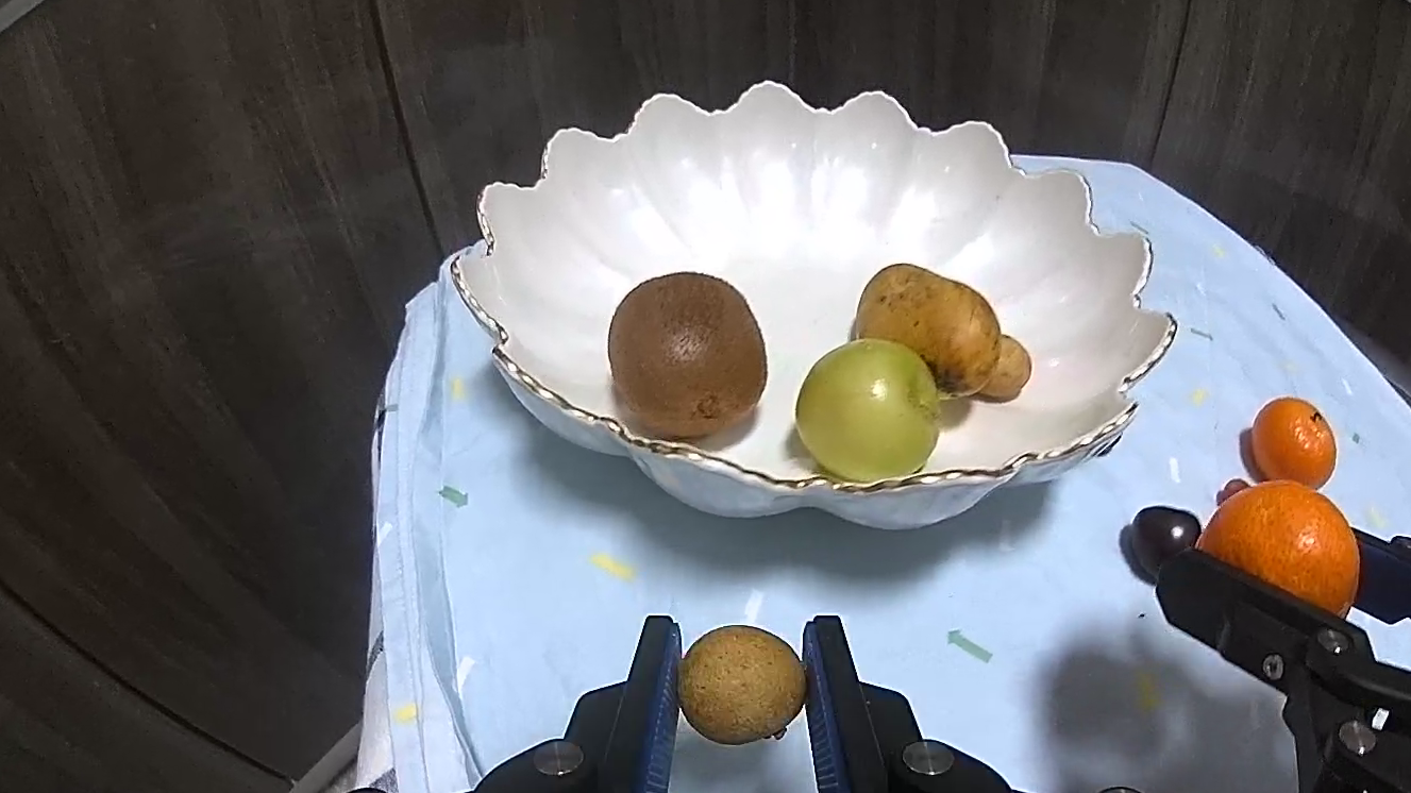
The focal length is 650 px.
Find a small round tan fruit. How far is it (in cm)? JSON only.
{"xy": [739, 675], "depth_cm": 10.5}
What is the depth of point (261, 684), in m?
0.415
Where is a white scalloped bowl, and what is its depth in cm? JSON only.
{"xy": [787, 200], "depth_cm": 33.7}
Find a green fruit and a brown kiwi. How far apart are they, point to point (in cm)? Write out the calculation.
Green fruit: at (869, 397), depth ≈ 19.7 cm
Brown kiwi: at (686, 349), depth ≈ 20.5 cm
Offset in the image plane ≈ 5.9 cm
Depth offset = 20.5 - 19.7 = 0.8 cm
Straight-line distance = √(offset in the image plane² + depth offset²) = √(5.9² + 0.8²) = 6.0 cm
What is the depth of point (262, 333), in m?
0.319
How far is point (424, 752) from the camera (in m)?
0.165
